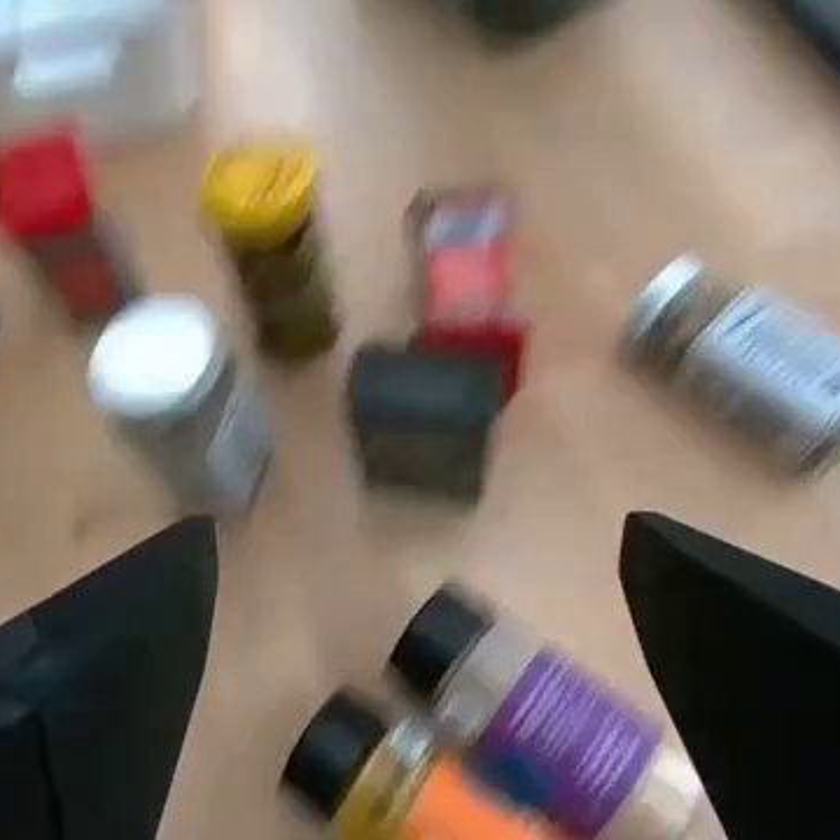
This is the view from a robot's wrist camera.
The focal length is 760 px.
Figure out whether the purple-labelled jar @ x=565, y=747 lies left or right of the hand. I'm going with right.
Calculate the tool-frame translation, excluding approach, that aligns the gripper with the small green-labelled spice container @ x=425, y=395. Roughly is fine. It's 2cm to the right and 4cm down.
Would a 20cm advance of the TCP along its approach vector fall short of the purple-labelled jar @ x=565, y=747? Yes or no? No
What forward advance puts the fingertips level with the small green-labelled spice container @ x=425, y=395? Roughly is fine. Approximately 17cm.
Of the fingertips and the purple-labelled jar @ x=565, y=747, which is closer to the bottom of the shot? The purple-labelled jar @ x=565, y=747 is closer to the bottom edge than the fingertips.
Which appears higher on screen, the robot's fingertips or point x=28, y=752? The robot's fingertips are higher in the image.
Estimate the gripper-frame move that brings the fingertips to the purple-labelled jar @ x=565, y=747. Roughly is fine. Go 6cm to the right, 14cm down and 11cm forward.
